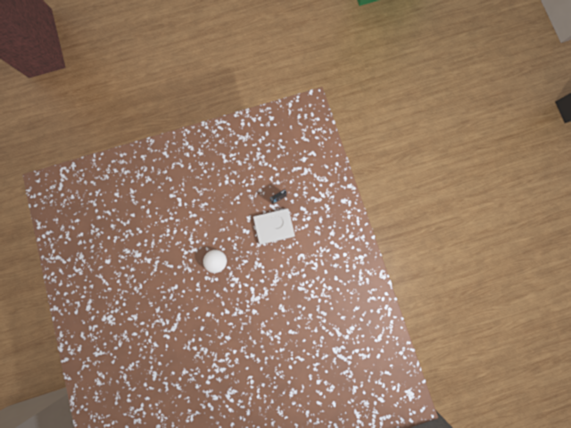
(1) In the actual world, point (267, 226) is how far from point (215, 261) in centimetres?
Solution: 15.6
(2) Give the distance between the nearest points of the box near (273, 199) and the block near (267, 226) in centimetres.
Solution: 2.3
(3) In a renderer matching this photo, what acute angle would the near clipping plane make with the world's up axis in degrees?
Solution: 83
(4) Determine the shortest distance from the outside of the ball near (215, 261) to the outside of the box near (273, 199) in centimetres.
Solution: 17.9
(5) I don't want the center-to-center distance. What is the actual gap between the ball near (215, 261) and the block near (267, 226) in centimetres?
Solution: 9.1
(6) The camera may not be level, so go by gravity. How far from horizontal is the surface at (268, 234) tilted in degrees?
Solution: 0
